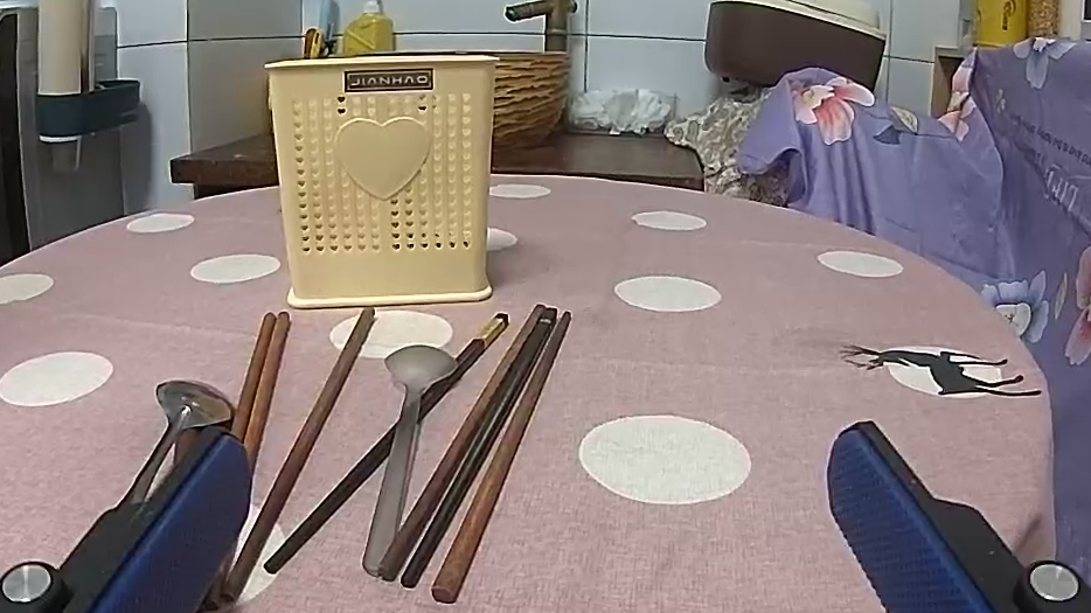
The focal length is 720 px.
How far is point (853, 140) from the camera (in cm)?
81.9
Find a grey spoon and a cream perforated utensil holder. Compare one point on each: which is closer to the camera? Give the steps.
Grey spoon: at (415, 370), depth ≈ 33.7 cm
Cream perforated utensil holder: at (382, 144), depth ≈ 42.1 cm
Depths: 33.7 < 42.1
Closer to the camera: grey spoon
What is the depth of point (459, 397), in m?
0.333
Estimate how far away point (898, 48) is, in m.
1.234
